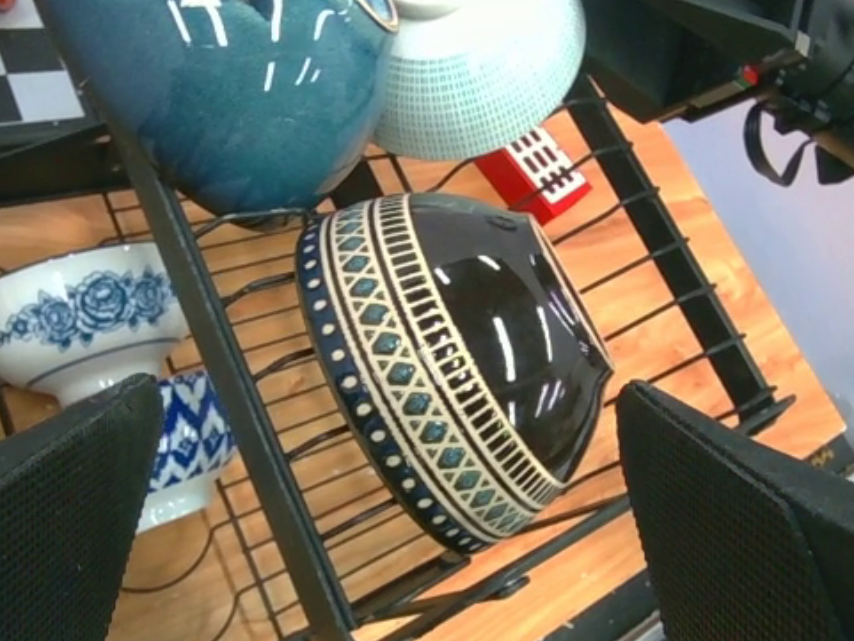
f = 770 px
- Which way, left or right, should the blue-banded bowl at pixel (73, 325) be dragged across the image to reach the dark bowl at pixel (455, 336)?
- Right
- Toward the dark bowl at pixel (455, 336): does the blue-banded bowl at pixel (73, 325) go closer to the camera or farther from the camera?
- Closer
